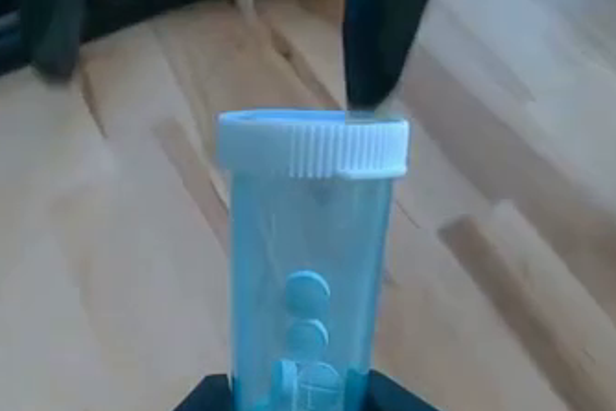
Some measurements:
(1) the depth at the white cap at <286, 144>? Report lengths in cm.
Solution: Its depth is about 8.1cm.
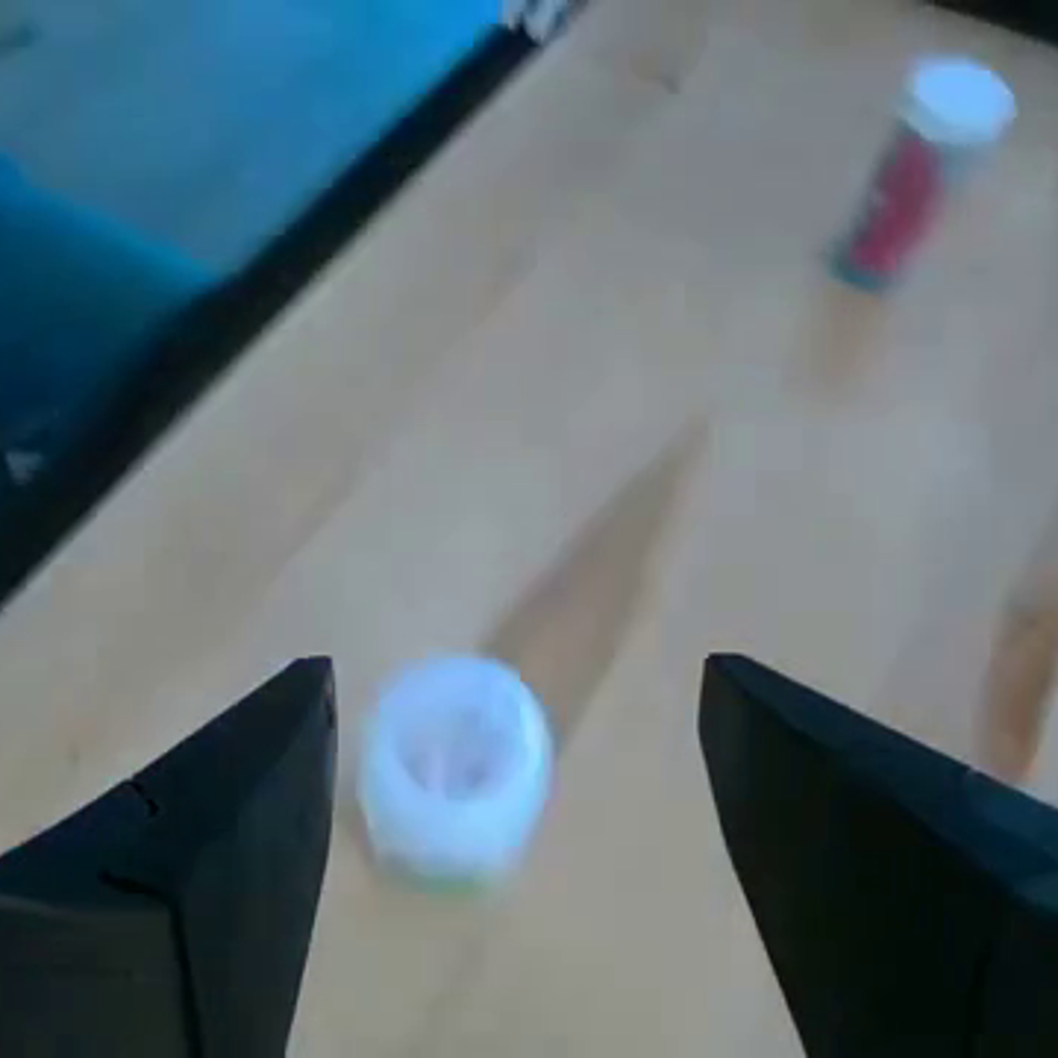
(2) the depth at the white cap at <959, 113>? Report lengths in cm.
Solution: Its depth is about 24.5cm.
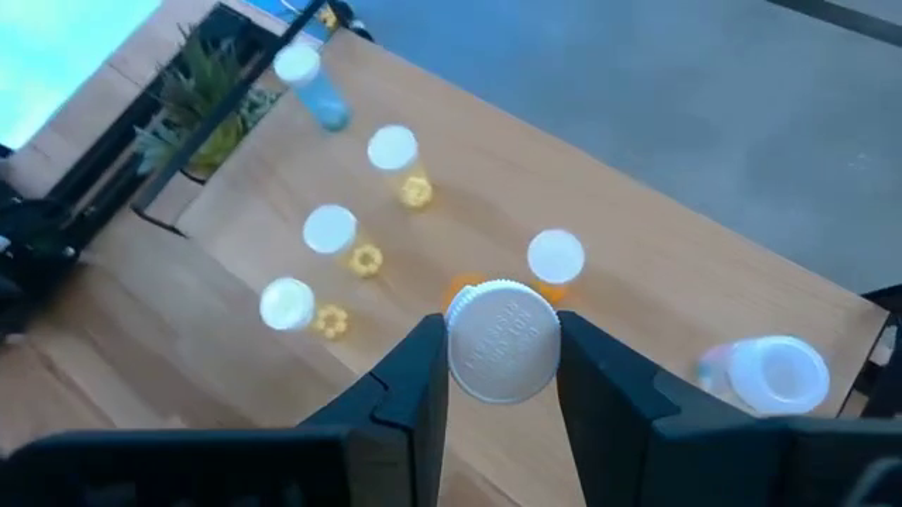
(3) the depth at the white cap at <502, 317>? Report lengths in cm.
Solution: Its depth is about 10.1cm.
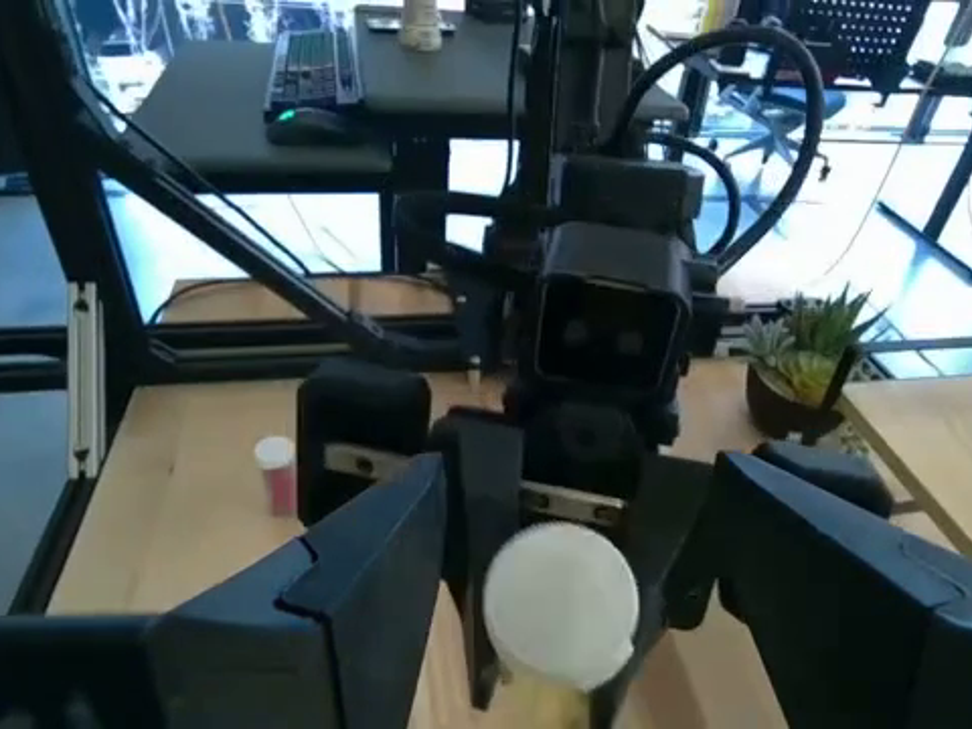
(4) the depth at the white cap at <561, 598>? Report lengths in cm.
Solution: Its depth is about 10.8cm.
